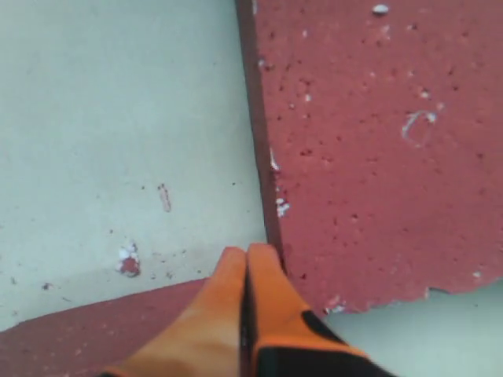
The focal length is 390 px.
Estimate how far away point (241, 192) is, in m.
0.164
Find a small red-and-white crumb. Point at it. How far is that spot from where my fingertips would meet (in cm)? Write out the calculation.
Where the fingertips would meet: pixel (248, 274), depth ~ 12.0 cm
Small red-and-white crumb: pixel (128, 266), depth ~ 16.4 cm
Ahead = object depth - fingertip depth = 16.4 - 12.0 = 4.4 cm
Right of the fingertips ~ -5.1 cm
Down from the fingertips ~ 0.8 cm
Total distance = sqrt(ahead**2 + right**2 + down**2) = sqrt(4.4**2 + (-5.1)**2 + 0.8**2) = 6.8 cm
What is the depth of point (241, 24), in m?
0.138
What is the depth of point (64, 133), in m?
0.153
